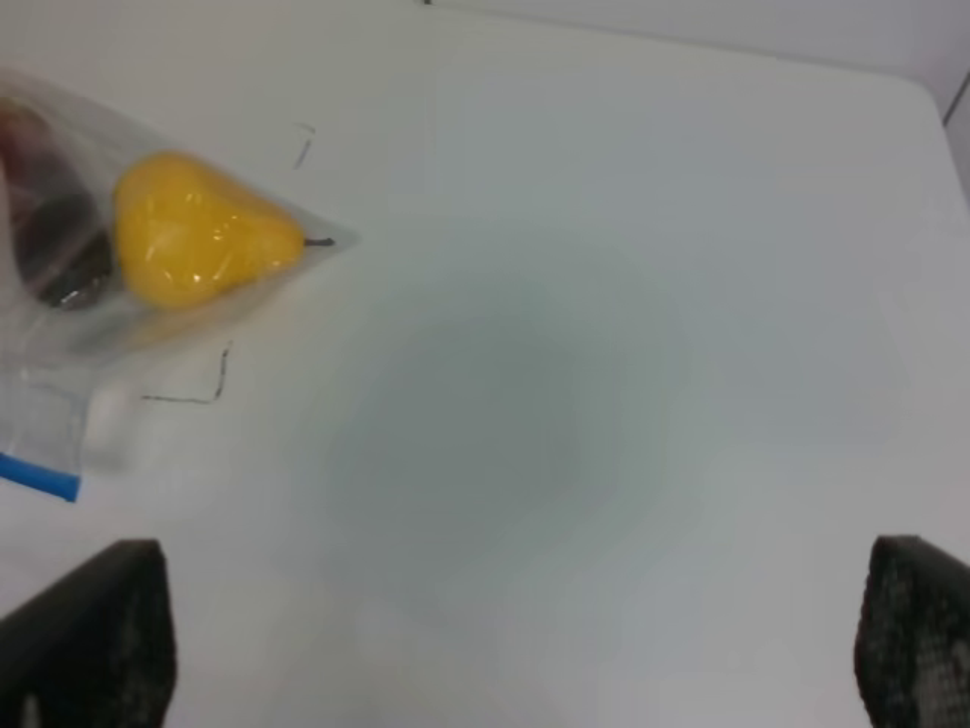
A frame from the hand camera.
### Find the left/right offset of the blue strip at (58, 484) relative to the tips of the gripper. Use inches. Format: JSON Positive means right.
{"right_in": -7.4}

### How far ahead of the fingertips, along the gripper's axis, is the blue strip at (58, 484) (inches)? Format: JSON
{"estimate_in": 10.0}

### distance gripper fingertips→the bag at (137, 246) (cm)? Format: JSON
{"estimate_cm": 37.7}

